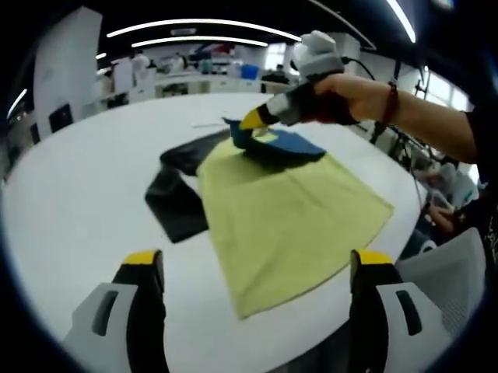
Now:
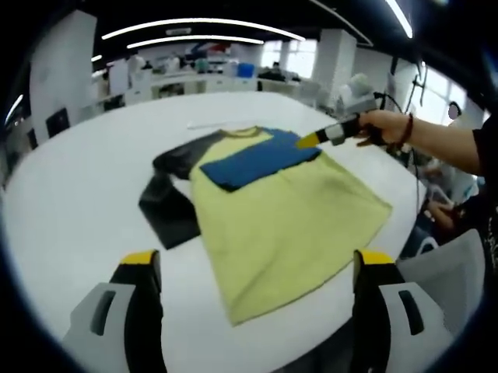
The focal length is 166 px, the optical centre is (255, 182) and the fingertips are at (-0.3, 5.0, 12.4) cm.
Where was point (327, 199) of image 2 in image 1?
[331, 198]
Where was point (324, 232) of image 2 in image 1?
[327, 230]
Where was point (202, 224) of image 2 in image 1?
[210, 219]
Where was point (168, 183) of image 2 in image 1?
[175, 178]
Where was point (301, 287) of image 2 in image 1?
[306, 282]
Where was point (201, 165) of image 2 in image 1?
[207, 162]
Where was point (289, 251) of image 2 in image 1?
[294, 247]
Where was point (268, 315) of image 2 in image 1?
[274, 310]
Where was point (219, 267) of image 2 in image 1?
[226, 261]
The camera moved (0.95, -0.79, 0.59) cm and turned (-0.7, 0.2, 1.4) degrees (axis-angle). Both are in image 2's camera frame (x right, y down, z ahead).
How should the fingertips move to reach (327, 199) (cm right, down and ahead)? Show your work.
Match in image 1: (331, 198)
Lens distortion: small
Without the rotation = (331, 198) rotated by (0.7, -0.2, -1.4) degrees = (331, 194)
Parallax in y = 194 - 199 = -5 px, too small to triangulate
Depth by eye ≈ 28.5 cm
Right of the camera ≈ 13.4 cm
Down from the camera ≈ 3.1 cm
Offset = (right, down, depth) - fingertips = (13.4, 3.1, 28.5) - (-0.3, 5.0, 12.4) = (13.7, -1.9, 16.1) cm
Between the fingers? no
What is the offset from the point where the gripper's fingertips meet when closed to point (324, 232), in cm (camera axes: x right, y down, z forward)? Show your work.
Match in image 1: (327, 230)
Lens distortion: small
Without the rotation = (327, 230) rotated by (0.7, -0.2, -1.4) degrees = (327, 226)
Parallax in y = 226 - 232 = -6 px, too small to triangulate
Depth by eye ≈ 22.6 cm
Right of the camera ≈ 10.3 cm
Down from the camera ≈ 7.6 cm
Offset = (right, down, depth) - fingertips = (10.3, 7.6, 22.6) - (-0.3, 5.0, 12.4) = (10.6, 2.6, 10.2) cm
Between the fingers? no
